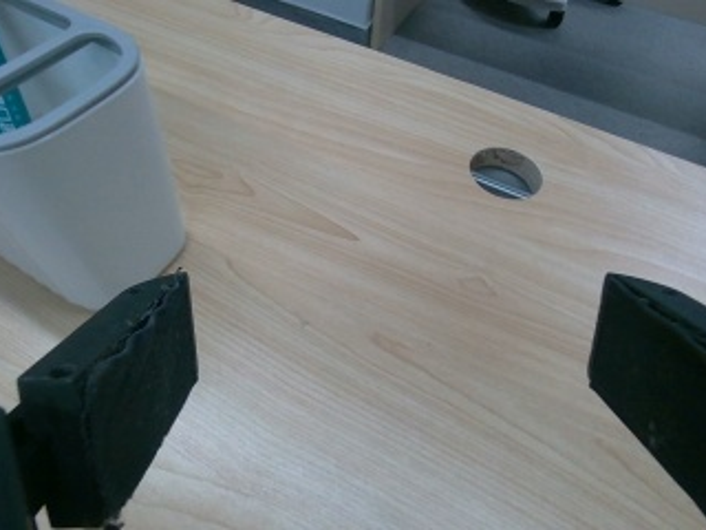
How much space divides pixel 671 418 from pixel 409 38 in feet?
5.351

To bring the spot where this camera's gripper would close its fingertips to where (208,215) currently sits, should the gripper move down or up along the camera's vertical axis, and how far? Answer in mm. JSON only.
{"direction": "up", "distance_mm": 38}

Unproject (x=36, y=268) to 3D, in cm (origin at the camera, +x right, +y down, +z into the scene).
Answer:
(-14.7, 0.2, 22.1)

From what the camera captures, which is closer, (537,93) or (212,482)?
(212,482)

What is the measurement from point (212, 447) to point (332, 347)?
0.234 ft

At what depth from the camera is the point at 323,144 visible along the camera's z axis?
0.328 m

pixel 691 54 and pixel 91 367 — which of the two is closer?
pixel 91 367

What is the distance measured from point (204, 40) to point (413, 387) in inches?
12.83

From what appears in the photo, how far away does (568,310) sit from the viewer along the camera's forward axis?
0.874 ft

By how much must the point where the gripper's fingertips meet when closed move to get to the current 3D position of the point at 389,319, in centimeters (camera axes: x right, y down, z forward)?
(1.1, 2.0, 14.1)

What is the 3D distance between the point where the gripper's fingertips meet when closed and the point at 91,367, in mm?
66

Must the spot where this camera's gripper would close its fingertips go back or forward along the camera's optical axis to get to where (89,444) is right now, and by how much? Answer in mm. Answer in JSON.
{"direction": "back", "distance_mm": 52}

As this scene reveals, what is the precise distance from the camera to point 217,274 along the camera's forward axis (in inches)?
10.24

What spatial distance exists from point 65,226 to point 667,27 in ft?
6.996

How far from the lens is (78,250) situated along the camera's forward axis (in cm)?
20.1

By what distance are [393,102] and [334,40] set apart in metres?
0.093

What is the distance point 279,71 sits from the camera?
0.373 m

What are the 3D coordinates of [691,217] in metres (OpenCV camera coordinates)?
(0.226, -0.032, 0.318)

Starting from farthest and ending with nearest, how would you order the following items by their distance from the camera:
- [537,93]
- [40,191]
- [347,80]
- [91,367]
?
[537,93] → [347,80] → [40,191] → [91,367]

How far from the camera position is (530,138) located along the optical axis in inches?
13.82

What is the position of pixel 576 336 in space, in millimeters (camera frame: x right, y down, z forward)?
(121, 39, 258)

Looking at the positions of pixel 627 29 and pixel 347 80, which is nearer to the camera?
pixel 347 80

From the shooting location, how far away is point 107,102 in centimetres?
16.9

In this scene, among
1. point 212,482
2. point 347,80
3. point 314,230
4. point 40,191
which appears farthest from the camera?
point 347,80

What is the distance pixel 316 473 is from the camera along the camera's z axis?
20.6 cm

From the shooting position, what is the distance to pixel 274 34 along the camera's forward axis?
0.404 m

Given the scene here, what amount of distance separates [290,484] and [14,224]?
152 mm
